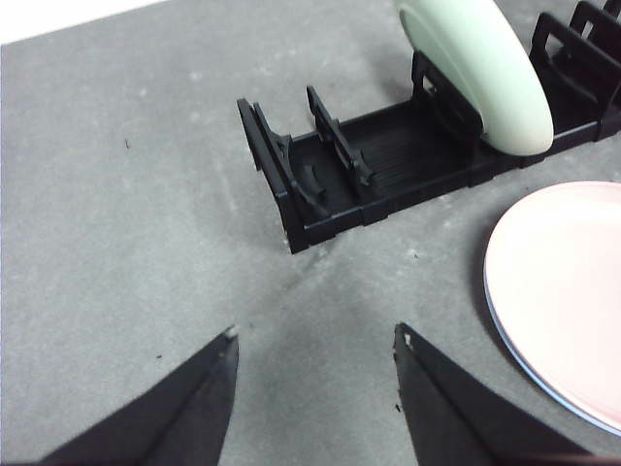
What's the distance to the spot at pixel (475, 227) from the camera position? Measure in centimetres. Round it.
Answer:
38 cm
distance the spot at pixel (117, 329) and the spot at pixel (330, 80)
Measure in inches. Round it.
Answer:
13 in
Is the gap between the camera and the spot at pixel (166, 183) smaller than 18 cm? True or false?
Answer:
false
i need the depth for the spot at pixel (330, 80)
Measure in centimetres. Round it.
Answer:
50 cm
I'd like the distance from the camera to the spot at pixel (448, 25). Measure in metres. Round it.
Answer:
0.28 m
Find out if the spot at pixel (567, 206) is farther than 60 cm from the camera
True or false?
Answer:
false
